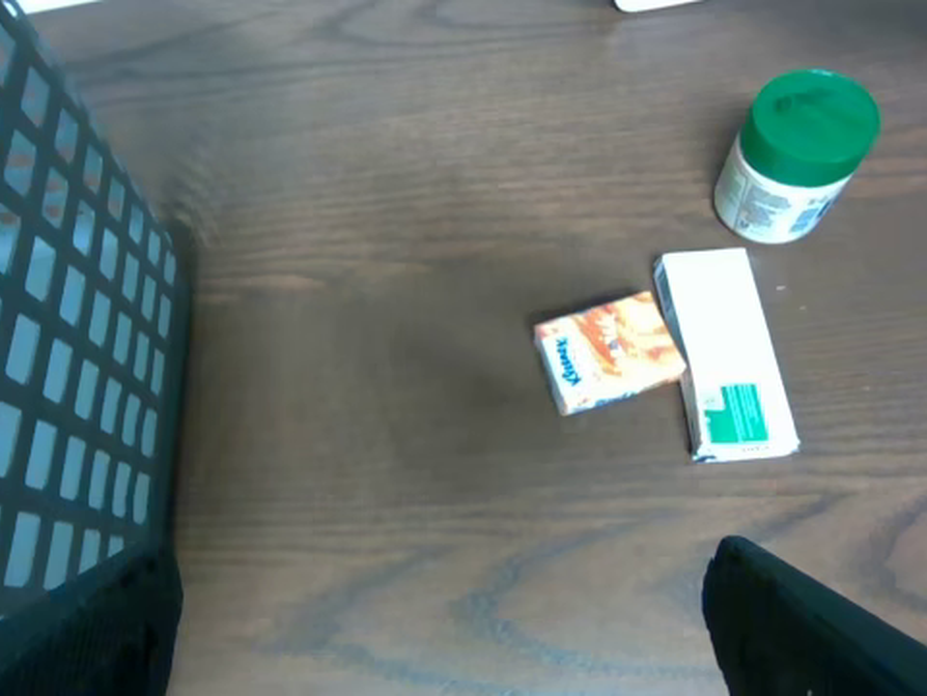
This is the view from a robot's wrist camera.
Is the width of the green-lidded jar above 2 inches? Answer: Yes
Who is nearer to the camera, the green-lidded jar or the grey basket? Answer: The grey basket is the nearer one.
